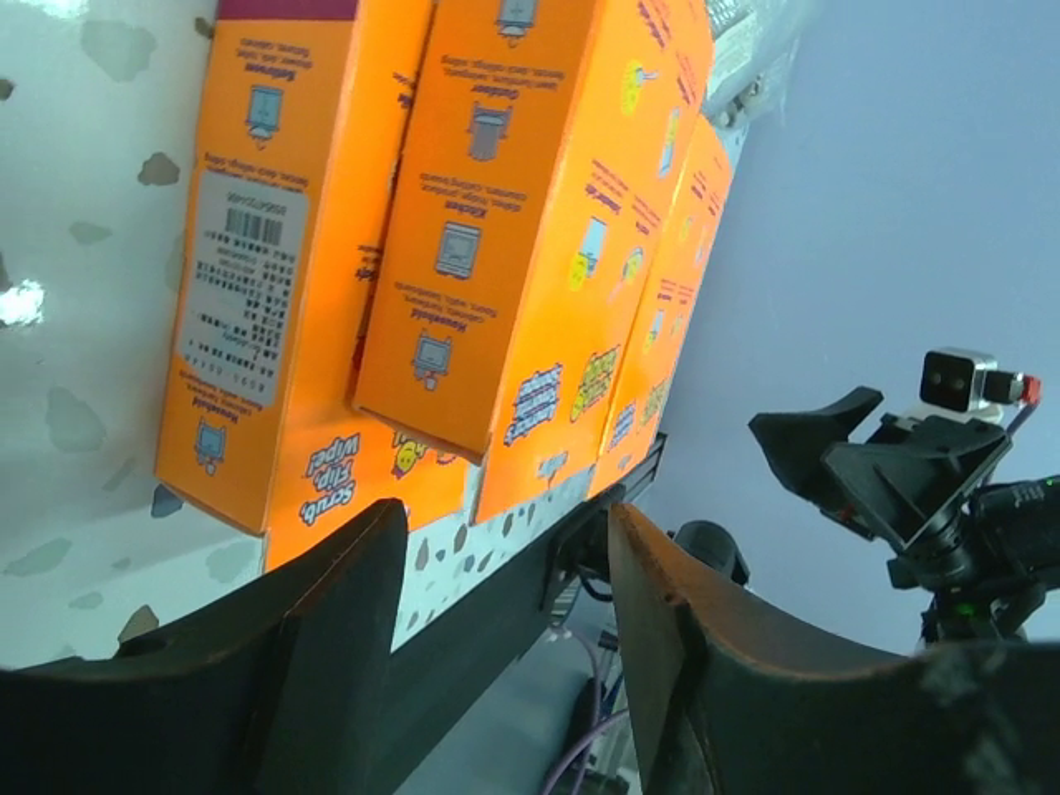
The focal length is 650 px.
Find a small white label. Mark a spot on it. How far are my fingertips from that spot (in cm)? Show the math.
Where the fingertips would meet: pixel (504, 509), depth ≈ 14.8 cm
Small white label: pixel (249, 222), depth ≈ 14.8 cm
Ahead = object depth − fingertip depth = 14.8 − 14.8 = 0.0 cm
Right of the fingertips ≈ -5.9 cm
Down from the fingertips ≈ -6.6 cm
Distance = √(ahead² + right² + down²) = √(0.0² + (-5.9)² + (-6.6)²) = 8.9 cm
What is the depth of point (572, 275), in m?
0.165
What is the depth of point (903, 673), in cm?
3.8
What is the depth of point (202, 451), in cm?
16.1
